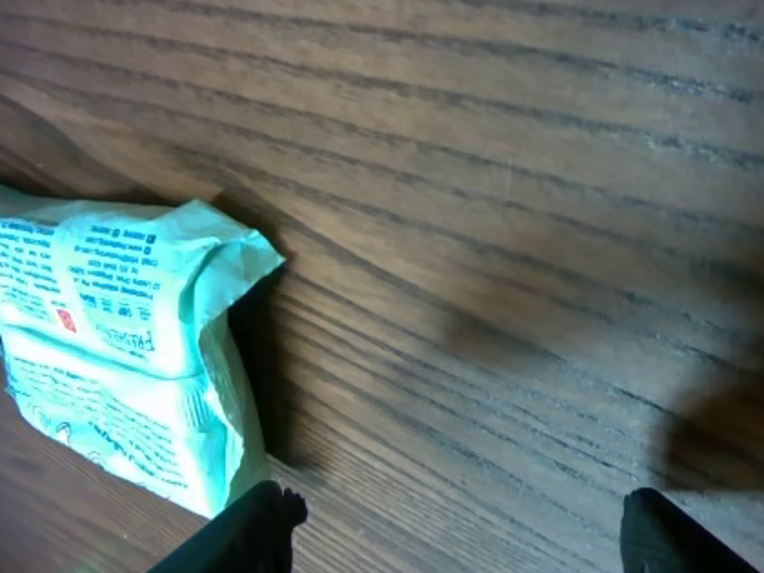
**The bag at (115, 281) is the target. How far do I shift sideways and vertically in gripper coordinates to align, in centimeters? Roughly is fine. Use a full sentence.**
The sideways and vertical offset from the gripper's axis to the bag at (115, 281) is 7 centimeters left and 3 centimeters up.

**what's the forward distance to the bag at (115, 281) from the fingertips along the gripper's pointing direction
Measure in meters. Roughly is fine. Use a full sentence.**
The forward distance from the fingertips along the tool axis to the bag at (115, 281) is 0.03 meters.

